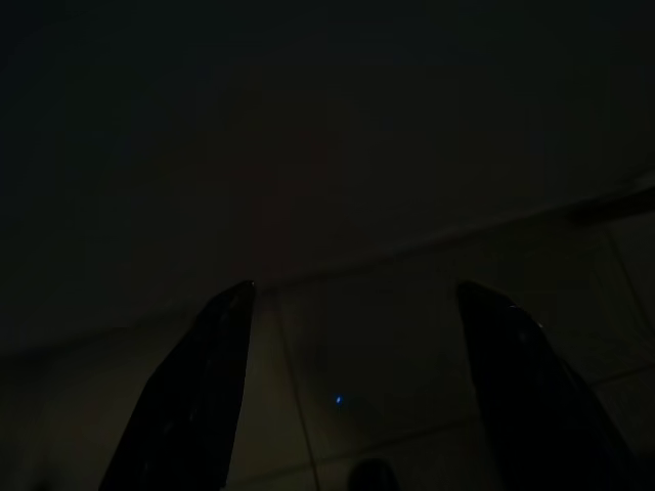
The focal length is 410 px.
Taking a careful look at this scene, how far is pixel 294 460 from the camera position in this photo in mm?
634

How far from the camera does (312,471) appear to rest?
63.2 centimetres

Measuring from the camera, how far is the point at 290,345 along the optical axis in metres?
0.670

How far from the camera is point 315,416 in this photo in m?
0.646

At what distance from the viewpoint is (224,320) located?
86 mm

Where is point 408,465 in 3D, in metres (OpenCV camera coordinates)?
(0.125, 0.336, 0.624)

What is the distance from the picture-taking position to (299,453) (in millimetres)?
636

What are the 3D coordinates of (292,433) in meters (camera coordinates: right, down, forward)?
(-0.056, 0.294, 0.642)

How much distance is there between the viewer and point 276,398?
0.654 m

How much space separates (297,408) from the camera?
0.650 m

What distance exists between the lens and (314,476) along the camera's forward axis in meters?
0.624
